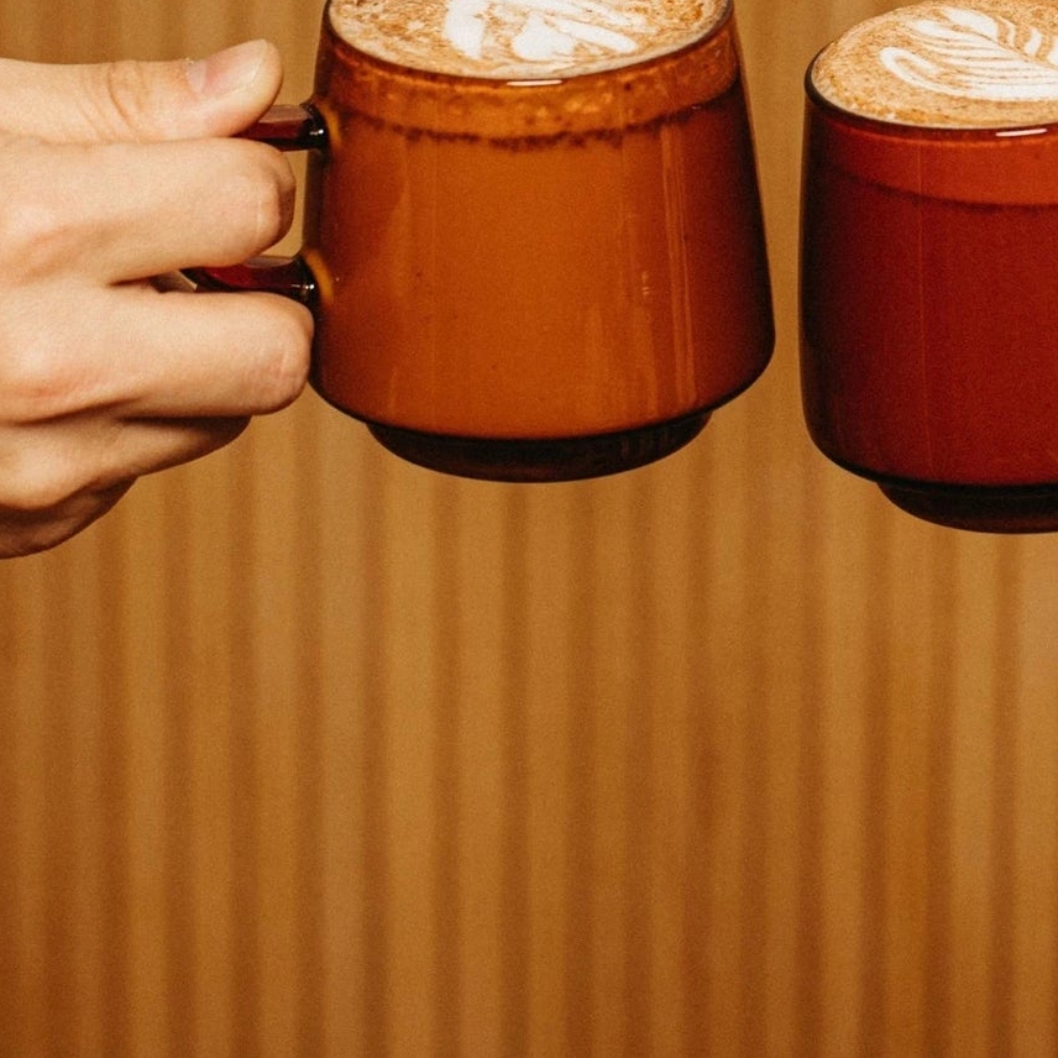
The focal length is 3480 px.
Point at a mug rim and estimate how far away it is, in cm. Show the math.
Position in the image: (533, 82)
Endpoints: (323, 20), (733, 10)
Span in the image = √((733 − 323)² + (20 − 10)²) = 410 px
Real span ≈ 7.5 cm
Distance = focal length × real span ÷ span in the image = 3480 × 7.5 ÷ 410 = 63.7 cm
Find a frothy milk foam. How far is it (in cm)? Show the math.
Position in the image: (525, 4)
Endpoints: (329, 11), (726, 1)
Span in the image = √((726 − 329)² + (11 − 1)²) = 397 px
Real span ≈ 7.6 cm
Distance = focal length × real span ÷ span in the image = 3480 × 7.6 ÷ 397 = 66.6 cm
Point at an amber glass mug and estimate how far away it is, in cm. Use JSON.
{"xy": [528, 204], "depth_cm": 62.8}
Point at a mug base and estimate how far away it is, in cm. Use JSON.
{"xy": [1043, 499], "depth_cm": 65.4}
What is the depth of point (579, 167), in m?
0.628
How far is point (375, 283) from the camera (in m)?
0.642
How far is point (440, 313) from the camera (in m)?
0.635
